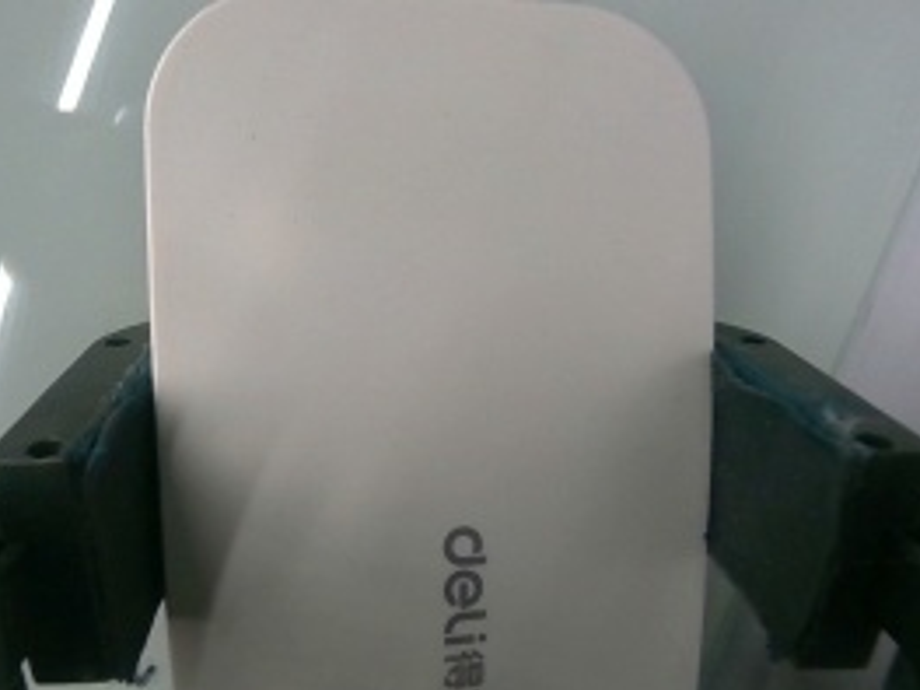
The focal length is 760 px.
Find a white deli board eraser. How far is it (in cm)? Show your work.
Position in the image: (432, 194)
Edges: (159, 420), (708, 420)
Apparent size = 708 - 159 = 549 px
Real size ~ 6.2 cm
Distance = focal length * real size / apparent size = 760 * 6.2 / 549 = 8.6 cm
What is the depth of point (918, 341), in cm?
11.6
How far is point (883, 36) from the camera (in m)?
0.115
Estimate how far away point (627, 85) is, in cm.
8.2
